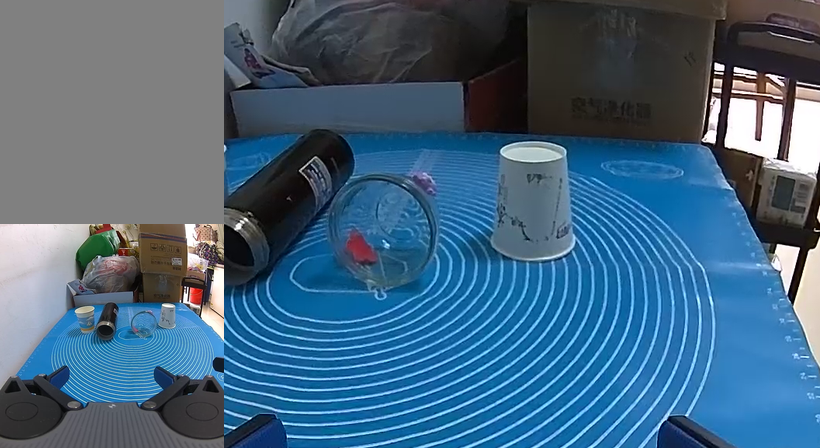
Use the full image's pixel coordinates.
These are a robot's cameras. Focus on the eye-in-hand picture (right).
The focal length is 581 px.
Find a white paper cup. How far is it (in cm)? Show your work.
Position in the image: (534, 200)
Edge pixels: (497, 201), (570, 201)
Size in the image = 570 − 497 = 73 px
True size ≈ 5.7 cm
Depth = focal length × true size / size in the image = 581 × 5.7 / 73 = 45.4 cm
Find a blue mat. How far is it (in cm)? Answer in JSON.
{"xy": [406, 363], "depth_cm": 35.8}
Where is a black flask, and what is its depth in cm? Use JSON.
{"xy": [278, 212], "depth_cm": 44.4}
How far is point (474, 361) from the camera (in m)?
0.356
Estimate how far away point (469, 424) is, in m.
0.312
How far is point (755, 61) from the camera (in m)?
0.690
